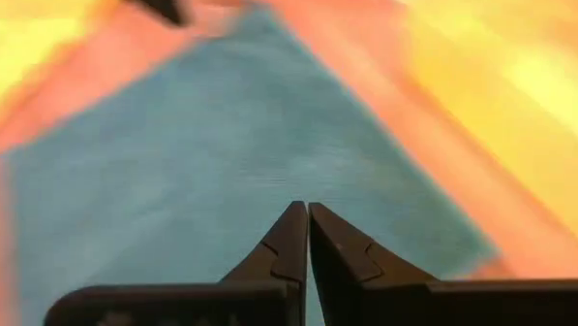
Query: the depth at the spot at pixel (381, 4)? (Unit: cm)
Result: It's about 28.0 cm away.
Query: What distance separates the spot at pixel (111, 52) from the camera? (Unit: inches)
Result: Close to 12.7 in.
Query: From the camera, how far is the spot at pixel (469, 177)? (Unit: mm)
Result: Close to 204 mm.
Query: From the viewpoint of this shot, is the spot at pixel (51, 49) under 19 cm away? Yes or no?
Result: no
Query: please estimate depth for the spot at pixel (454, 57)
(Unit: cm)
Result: Its depth is about 24.2 cm.
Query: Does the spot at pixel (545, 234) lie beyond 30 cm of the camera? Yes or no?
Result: no
